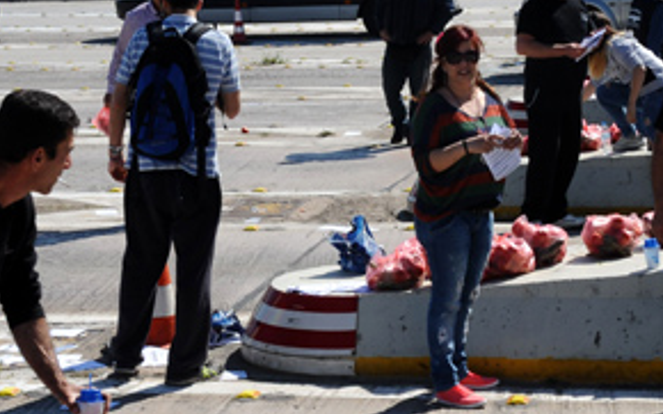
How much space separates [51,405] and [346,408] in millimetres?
1506

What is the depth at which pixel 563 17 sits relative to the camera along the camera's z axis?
33.5 feet

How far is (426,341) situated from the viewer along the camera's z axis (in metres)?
8.03

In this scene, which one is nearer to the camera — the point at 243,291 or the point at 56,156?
the point at 56,156

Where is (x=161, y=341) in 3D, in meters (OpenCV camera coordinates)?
(-0.95, 0.75, 8.68)

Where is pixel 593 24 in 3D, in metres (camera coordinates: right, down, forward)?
(1.84, -1.29, 10.77)

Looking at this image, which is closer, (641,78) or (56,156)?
(56,156)

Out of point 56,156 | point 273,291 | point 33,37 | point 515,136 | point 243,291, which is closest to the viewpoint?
point 56,156

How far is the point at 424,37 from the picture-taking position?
46.5 feet

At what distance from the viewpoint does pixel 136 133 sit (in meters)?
7.73

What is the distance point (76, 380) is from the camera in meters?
8.16

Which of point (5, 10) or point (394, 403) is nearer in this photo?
point (394, 403)

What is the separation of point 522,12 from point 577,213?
189cm

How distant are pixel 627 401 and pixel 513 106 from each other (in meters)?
5.70

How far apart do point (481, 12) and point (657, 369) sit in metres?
23.3

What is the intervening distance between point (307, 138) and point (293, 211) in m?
3.76

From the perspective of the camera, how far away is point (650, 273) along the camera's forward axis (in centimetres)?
783

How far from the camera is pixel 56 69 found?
22749mm

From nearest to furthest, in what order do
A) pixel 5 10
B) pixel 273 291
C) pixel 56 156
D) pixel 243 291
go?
pixel 56 156, pixel 273 291, pixel 243 291, pixel 5 10

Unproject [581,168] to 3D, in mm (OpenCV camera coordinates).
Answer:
(1904, -297, 11630)

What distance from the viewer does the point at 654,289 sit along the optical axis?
7.80m

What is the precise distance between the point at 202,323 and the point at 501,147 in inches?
73.9

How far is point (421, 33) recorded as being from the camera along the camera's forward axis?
1412cm
